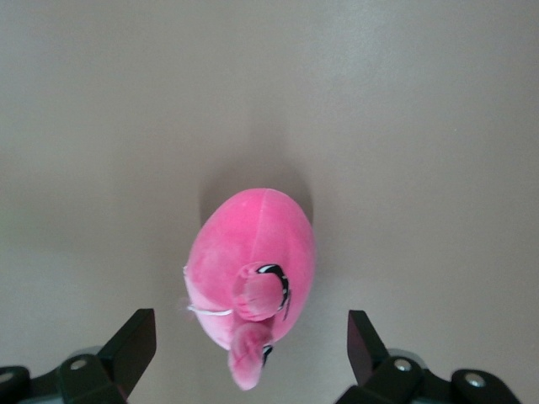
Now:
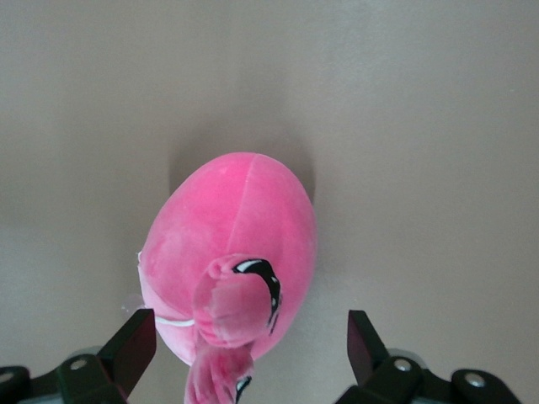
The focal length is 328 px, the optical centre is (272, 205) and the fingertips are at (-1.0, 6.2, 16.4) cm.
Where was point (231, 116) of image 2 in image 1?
[245, 159]
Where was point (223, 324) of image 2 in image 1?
[253, 304]
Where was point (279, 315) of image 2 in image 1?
[290, 304]
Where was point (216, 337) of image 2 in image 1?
[249, 313]
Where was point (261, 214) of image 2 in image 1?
[273, 233]
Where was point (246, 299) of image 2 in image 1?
[266, 288]
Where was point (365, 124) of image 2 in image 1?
[347, 160]
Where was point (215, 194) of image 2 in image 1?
[239, 221]
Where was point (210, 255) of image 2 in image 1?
[239, 264]
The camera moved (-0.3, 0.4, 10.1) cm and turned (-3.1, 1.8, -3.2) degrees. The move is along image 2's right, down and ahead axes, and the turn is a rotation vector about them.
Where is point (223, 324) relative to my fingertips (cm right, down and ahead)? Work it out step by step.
Match in image 1: (253, 304)
Lens distortion: small
Without the rotation = (253, 304) rotated by (3.1, -1.8, 3.2) degrees = (238, 284)
Shift in y = 284 - 324 = -40 px
Pixels from centre = 284 - 205 = 79 px
Depth = (focal length * move down - pixels from centre * move ahead) / shift = (328 * 0.4 - 79 * 10.1) / (-40) = (131.2 - 797.9) / (-40) = -666.7 / (-40) = 16.7 cm
Right of the camera = (x - centre x) * depth / focal length = (223 - 272) * 16.7 / 328 = -2.5 cm
Down from the camera = (y - centre y) * depth / focal length = (324 - 205) * 16.7 / 328 = 6.1 cm
From the fingertips = (right, down, depth) - fingertips = (-2.5, 6.1, 16.7) - (-1.0, 6.2, 16.4) = (-1.5, -0.1, 0.3) cm
Would closing now pinch that exact spot? yes
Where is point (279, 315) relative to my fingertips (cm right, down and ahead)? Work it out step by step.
Match in image 1: (290, 304)
Lens distortion: small
Without the rotation = (290, 304) rotated by (3.1, -1.8, 3.2) degrees = (275, 285)
Shift in y = 285 - 315 = -30 px
Pixels from centre = 285 - 205 = 80 px
Depth = (focal length * move down - pixels from centre * move ahead) / shift = (328 * 0.4 - 80 * 10.1) / (-30) = (131.2 - 808) / (-30) = -676.8 / (-30) = 22.6 cm
Right of the camera = (x - centre x) * depth / focal length = (279 - 272) * 22.6 / 328 = 0.5 cm
Down from the camera = (y - centre y) * depth / focal length = (315 - 205) * 22.6 / 328 = 7.6 cm
From the fingertips = (right, down, depth) - fingertips = (0.5, 7.6, 22.6) - (-1.0, 6.2, 16.4) = (1.5, 1.4, 6.2) cm
Would closing now pinch that exact spot? no
